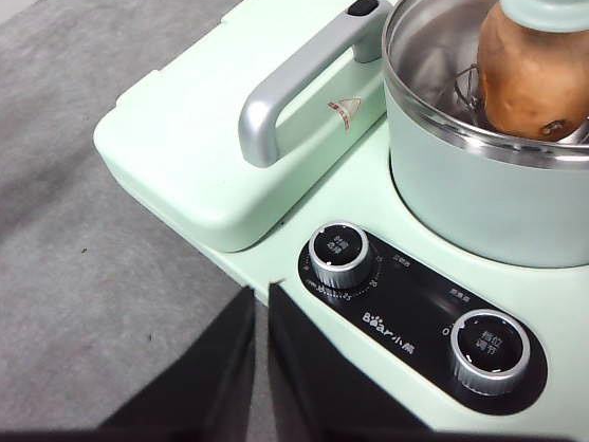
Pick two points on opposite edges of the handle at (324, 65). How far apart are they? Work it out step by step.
True span: about 13.5 cm
Edge pixels: (241, 148), (388, 2)
Span in pixels = sqrt((388 - 241)^2 + (148 - 2)^2) = 207 px
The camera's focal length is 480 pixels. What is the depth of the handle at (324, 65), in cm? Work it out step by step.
Distance from the camera = focal length * true span / span in pixels = 480 * 13.5 / 207 = 31.3 cm
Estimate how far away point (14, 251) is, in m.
0.43
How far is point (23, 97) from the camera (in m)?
0.59
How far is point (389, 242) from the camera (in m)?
0.28
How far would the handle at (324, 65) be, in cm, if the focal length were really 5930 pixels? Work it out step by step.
Distance from the camera = focal length * true span / span in pixels = 5930 * 13.5 / 207 = 386.7 cm
